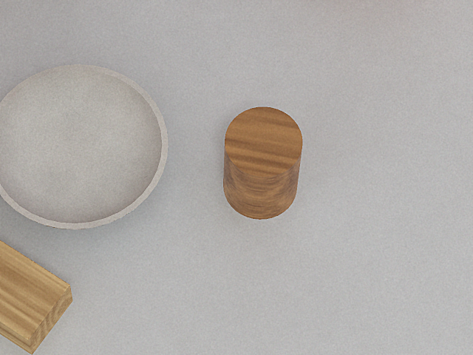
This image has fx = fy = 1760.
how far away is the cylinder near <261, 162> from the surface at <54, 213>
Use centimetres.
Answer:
Estimated: 10.7 cm.
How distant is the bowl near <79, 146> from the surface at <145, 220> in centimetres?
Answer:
About 5.0 cm.
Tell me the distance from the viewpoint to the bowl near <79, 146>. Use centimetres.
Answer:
Around 86.9 cm.
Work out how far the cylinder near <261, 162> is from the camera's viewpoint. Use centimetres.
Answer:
Looks like 81.8 cm.
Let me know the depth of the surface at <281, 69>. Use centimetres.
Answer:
89.4 cm from the camera.
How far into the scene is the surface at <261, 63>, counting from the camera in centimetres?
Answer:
Roughly 89.6 cm from the viewpoint.
